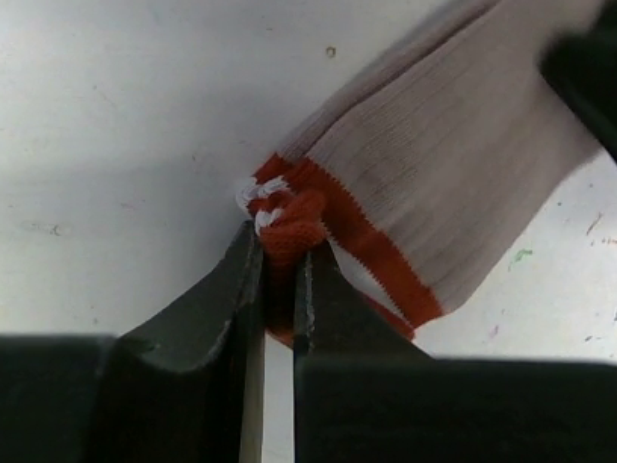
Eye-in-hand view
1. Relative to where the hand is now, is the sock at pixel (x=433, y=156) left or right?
right
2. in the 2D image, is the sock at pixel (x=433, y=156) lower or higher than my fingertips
higher
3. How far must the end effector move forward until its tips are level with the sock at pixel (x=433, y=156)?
~2.5cm
